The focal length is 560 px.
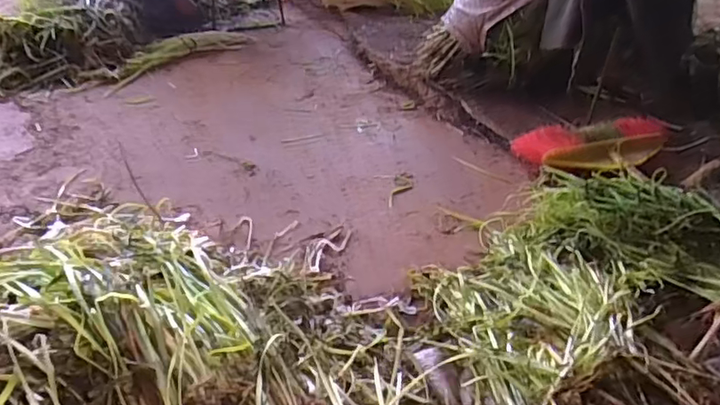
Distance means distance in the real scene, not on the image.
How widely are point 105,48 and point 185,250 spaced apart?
124.2 centimetres

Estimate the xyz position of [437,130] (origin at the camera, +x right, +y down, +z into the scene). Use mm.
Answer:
(219, -204, 1583)

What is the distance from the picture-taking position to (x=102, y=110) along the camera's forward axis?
5.484 feet

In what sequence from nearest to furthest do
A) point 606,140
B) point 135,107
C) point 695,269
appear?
1. point 695,269
2. point 606,140
3. point 135,107

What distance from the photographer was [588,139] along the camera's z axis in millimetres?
1353

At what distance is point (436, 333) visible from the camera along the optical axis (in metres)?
0.964

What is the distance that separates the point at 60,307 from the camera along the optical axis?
2.350 ft

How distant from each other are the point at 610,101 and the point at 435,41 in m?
0.558

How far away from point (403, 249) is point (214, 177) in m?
0.520

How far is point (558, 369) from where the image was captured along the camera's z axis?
84.5 centimetres

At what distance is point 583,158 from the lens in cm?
133.2

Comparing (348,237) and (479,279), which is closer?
(479,279)

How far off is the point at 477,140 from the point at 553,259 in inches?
22.02

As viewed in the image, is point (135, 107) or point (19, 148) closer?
point (19, 148)

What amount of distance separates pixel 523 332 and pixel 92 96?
1.472 m

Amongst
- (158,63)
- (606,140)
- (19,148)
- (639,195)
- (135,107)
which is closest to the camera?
(639,195)

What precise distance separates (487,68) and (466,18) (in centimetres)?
16.3

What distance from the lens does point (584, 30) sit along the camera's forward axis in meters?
1.415

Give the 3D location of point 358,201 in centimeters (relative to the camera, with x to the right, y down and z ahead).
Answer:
(-0.3, -0.3, 131.8)

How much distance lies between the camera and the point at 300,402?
749 mm

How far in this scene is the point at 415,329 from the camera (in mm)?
988

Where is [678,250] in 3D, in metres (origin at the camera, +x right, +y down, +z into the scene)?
(0.591, 0.090, 1.042)

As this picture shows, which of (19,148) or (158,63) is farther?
(158,63)
